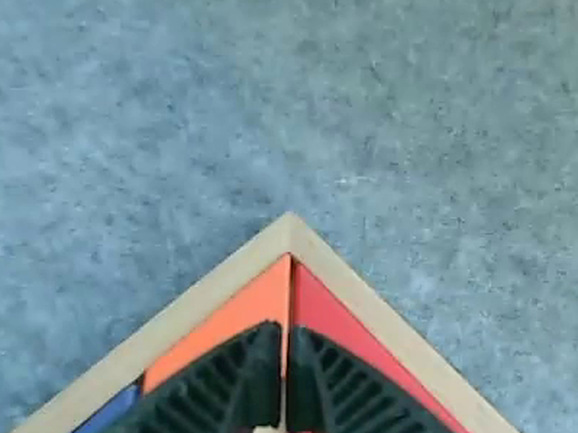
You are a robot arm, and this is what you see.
1. how far is the spot at <149, 135> from the spot at <572, 65> in real life
a: 15.5 centimeters
b: 71.7 centimeters
c: 7.2 centimeters
d: 33.3 centimeters
a: 15.5 centimeters
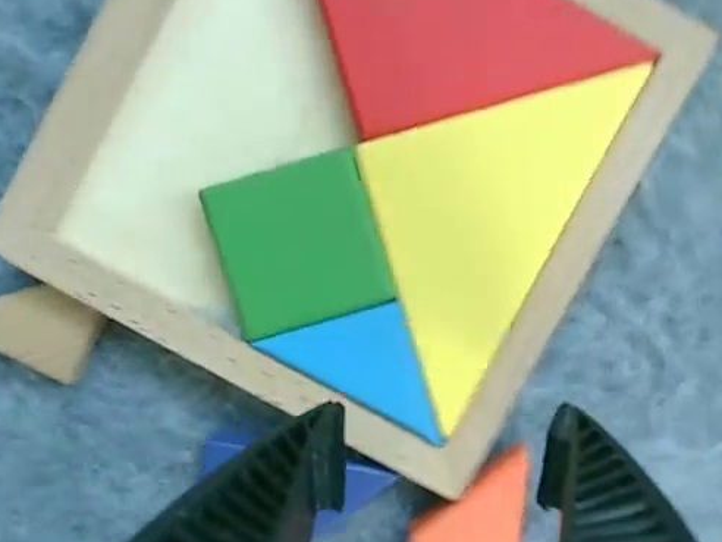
2. how far is the spot at <479, 486> from the spot at <650, 271> in real life
a: 4.4 centimeters
b: 6.5 centimeters
b: 6.5 centimeters
